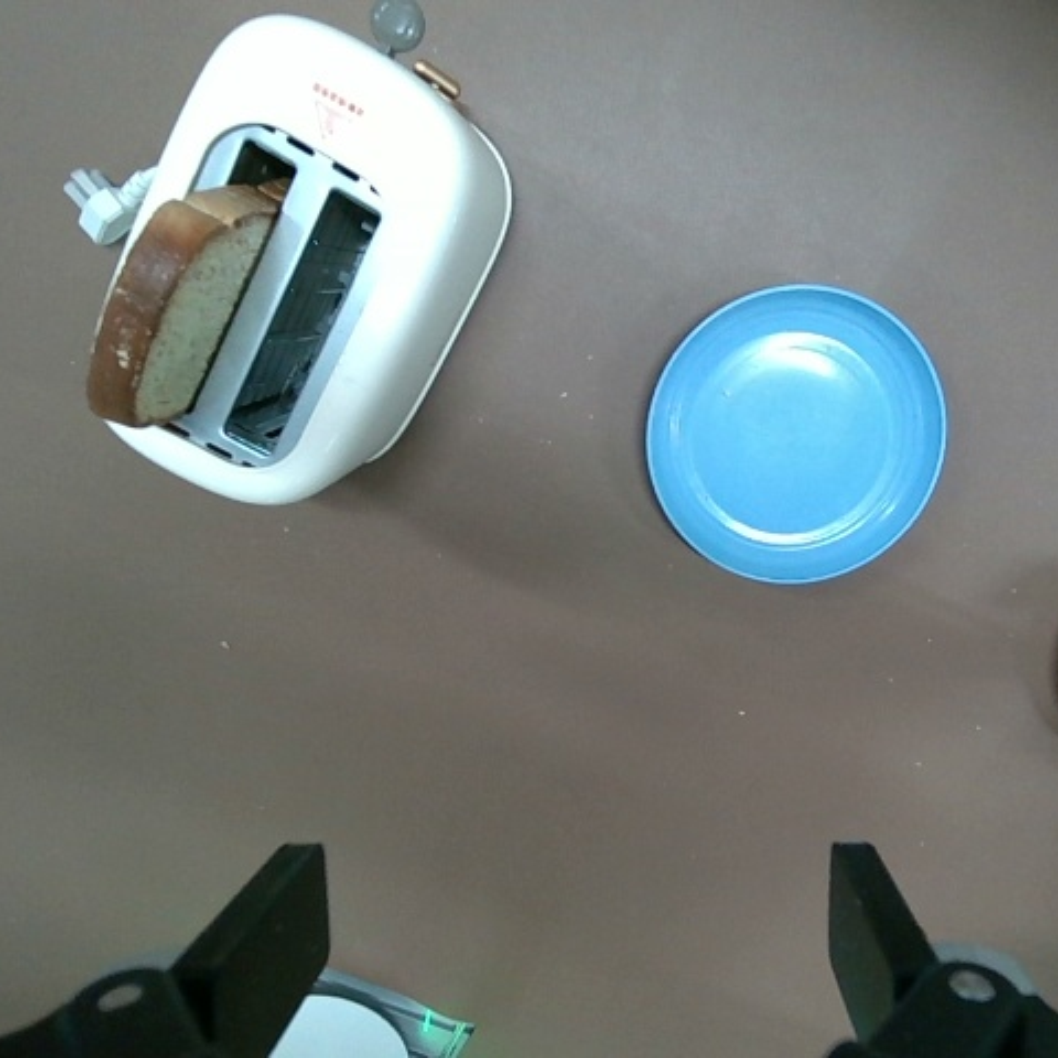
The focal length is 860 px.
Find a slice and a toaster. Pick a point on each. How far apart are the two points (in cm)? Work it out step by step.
Slice: at (190, 263), depth ≈ 32.6 cm
Toaster: at (375, 263), depth ≈ 39.0 cm
Gap in the image plane ≈ 5.6 cm
Depth gap = 39.0 − 32.6 = 6.4 cm
Distance = √(gap in the image plane² + depth gap²) = √(5.6² + 6.4²) = 8.5 cm
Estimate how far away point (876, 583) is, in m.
0.620
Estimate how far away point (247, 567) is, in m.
0.598
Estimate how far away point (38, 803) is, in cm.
64.4
